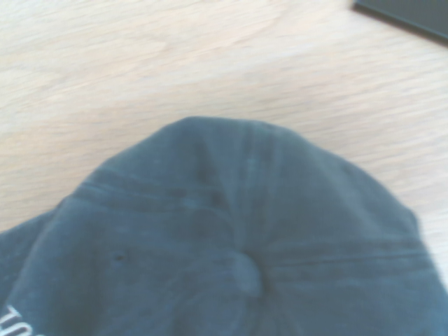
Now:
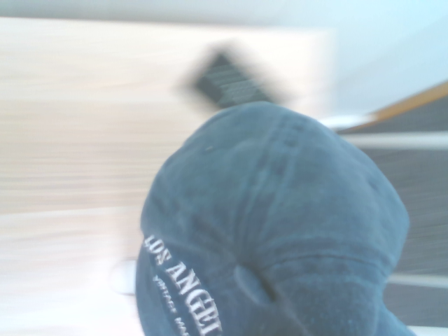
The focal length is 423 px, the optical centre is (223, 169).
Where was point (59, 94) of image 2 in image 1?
[219, 60]
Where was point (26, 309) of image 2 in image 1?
out of view
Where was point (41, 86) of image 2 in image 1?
[189, 56]
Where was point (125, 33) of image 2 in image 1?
out of view
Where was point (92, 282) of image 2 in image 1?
out of view
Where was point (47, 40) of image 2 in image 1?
out of view
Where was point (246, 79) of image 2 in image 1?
out of view
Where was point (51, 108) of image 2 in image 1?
[213, 88]
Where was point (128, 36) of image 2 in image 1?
out of view
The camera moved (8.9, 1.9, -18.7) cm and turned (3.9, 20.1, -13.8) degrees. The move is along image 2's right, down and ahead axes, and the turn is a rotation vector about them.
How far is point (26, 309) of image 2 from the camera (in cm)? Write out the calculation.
Match in image 1: out of view, so can't triangulate
Depth by eye ≈ 40.9 cm
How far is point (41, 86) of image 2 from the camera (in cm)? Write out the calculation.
Match in image 1: (189, 56)
Lens distortion: small
With the camera's turn undone = (189, 56) rotated by (-3.9, -20.1, 13.8) degrees = (60, 54)
Shift in y = 54 - 86 = -32 px
Pixels from centre = 54 - 169 = -115 px
Depth = (focal length · move down - pixels from centre · move ahead) / shift = (423 · 1.9 - (-115) · (-18.7)) / (-32) = (803.7 - 2150.5) / (-32) = -1346.8 / (-32) = 42.1 cm
